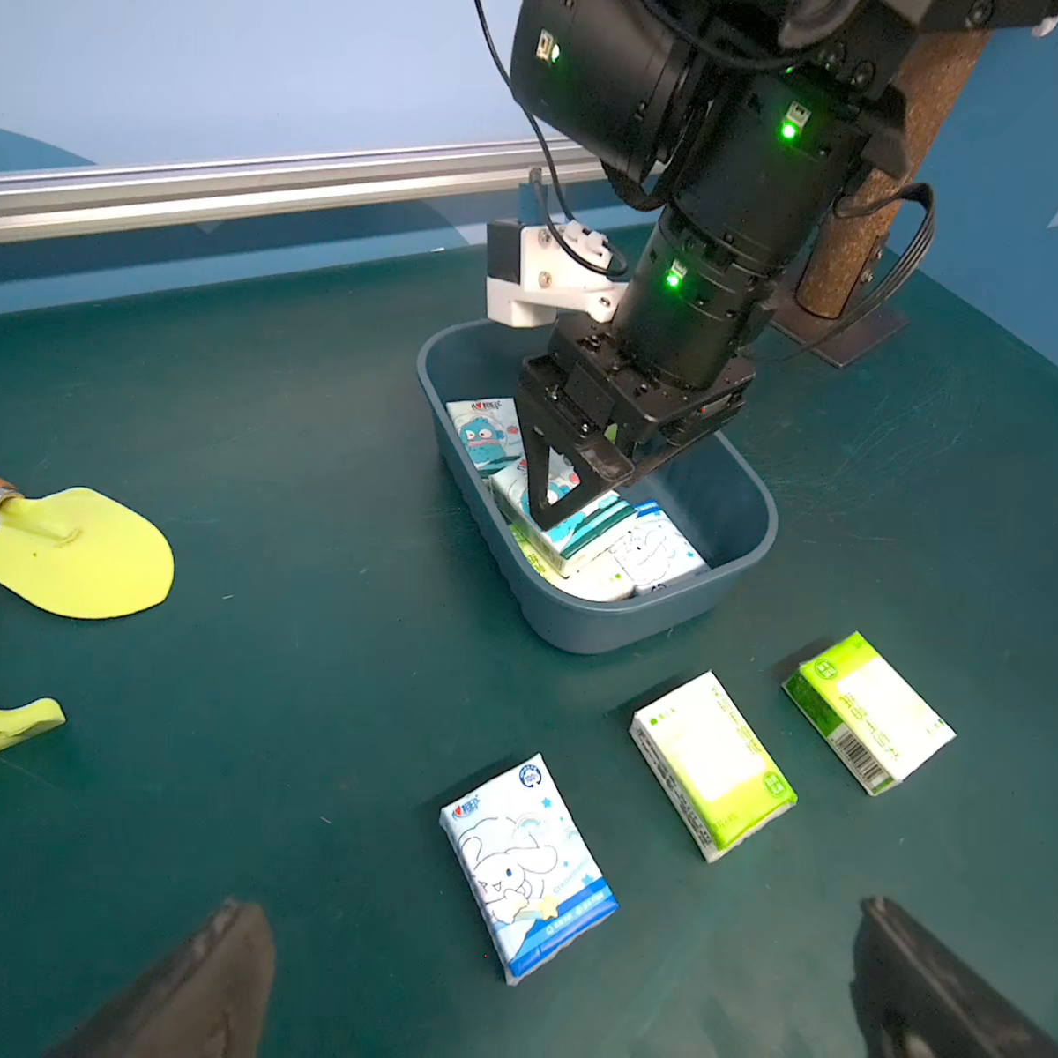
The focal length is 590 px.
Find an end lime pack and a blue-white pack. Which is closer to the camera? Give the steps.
End lime pack: at (875, 721), depth: about 31.2 cm
Blue-white pack: at (534, 875), depth: about 24.9 cm
Depths: 24.9 < 31.2
Closer: blue-white pack
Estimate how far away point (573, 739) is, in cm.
31.2
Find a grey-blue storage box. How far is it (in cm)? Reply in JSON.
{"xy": [711, 494], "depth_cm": 38.9}
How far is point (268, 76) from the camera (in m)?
0.458
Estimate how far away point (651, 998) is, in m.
0.252
